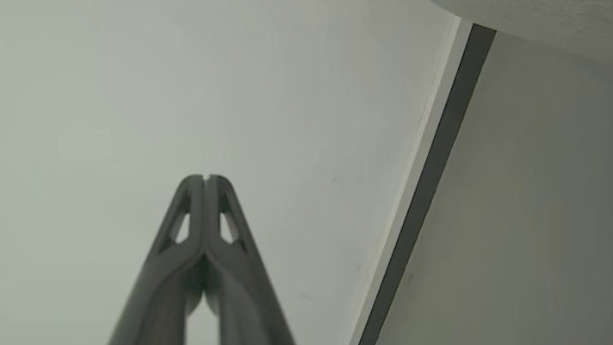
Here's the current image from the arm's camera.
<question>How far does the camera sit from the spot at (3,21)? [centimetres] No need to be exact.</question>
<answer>50 centimetres, roughly.</answer>
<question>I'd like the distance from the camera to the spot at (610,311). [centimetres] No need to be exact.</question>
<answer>I'd say 55 centimetres.</answer>
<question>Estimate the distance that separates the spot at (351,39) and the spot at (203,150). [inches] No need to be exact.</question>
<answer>About 11 inches, straight-line.</answer>
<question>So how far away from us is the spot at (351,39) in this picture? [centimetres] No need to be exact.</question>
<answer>Around 67 centimetres.</answer>
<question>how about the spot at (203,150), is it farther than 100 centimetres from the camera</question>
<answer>no</answer>
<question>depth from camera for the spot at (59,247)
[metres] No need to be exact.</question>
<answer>Estimated at 0.69 metres.</answer>
